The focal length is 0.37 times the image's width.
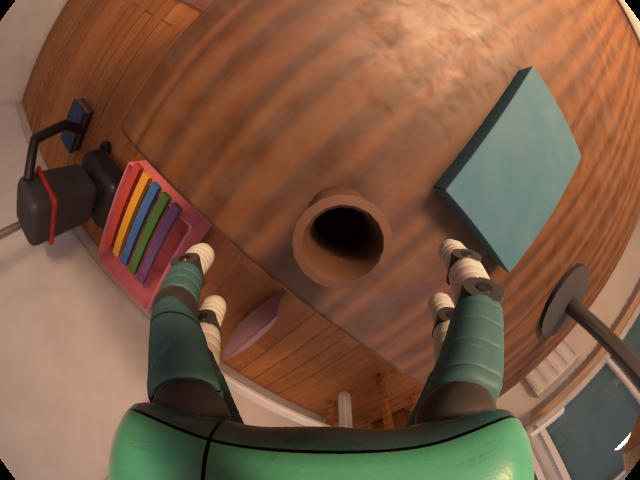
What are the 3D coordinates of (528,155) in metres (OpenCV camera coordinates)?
(0.246, -0.100, 0.185)

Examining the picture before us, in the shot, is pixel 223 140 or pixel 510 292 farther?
pixel 510 292

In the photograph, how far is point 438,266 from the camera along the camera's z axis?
26.9 cm

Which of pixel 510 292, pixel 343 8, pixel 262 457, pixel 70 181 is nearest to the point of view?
pixel 262 457

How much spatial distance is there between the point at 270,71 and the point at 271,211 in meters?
0.157

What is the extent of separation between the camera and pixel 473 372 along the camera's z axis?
0.037m

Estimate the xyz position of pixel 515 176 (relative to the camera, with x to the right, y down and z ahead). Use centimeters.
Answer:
(22.4, -7.3, 19.5)

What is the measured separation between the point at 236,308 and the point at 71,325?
3.450 ft

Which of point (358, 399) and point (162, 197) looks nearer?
point (162, 197)

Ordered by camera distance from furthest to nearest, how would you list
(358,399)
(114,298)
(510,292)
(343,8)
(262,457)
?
(358,399) → (114,298) → (510,292) → (343,8) → (262,457)

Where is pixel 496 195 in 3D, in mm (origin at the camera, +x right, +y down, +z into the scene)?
(196, -49, 204)

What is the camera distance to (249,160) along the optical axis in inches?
9.22

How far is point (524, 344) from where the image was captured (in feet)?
1.077

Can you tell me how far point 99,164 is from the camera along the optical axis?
79.3 cm

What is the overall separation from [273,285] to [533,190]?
1.123 meters

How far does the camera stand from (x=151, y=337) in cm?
5.1

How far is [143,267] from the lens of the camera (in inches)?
31.87

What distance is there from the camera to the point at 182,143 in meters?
0.227

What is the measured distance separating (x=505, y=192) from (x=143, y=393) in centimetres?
160.4

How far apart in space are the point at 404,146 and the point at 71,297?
1.719 meters

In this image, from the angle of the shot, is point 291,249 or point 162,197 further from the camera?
point 162,197

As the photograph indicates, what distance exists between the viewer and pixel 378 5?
0.164 m

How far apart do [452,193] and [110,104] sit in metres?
1.697
